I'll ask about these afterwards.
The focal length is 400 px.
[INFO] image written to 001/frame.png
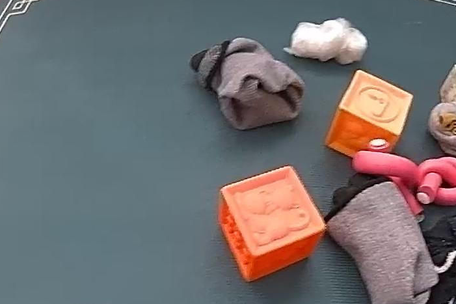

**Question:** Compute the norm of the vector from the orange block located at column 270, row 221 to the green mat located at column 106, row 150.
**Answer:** 0.168 m

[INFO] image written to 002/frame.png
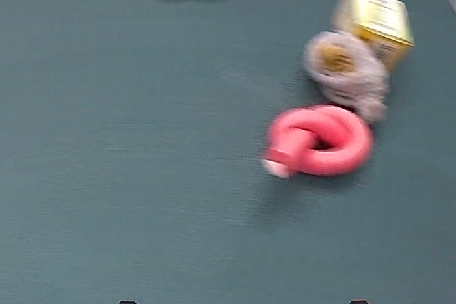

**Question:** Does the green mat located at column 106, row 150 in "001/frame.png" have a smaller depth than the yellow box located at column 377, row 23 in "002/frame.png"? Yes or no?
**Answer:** No

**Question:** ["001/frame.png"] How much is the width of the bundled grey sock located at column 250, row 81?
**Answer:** 0.065 m

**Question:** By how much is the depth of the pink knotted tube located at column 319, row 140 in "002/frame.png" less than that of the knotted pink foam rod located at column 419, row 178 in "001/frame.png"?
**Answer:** 0.052 m

